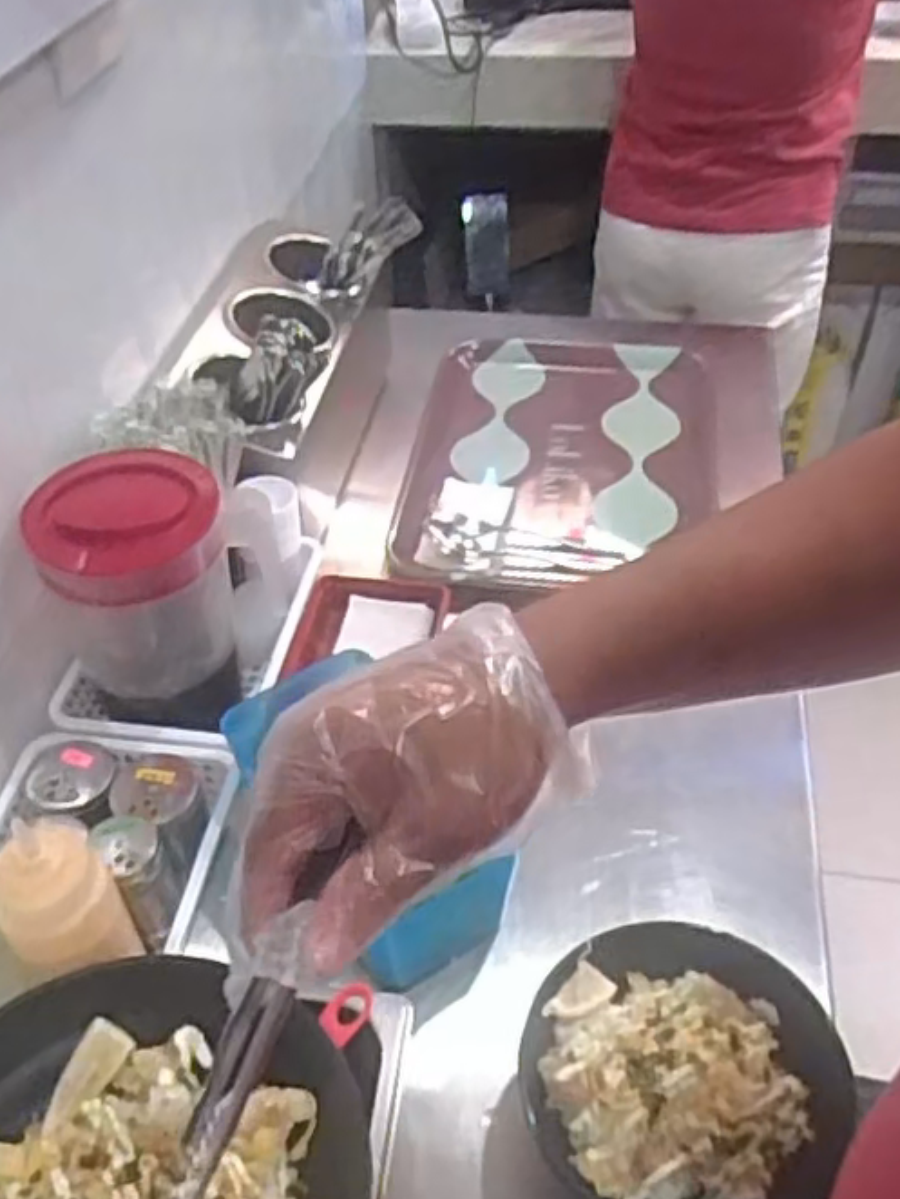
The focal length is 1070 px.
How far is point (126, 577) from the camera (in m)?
0.749
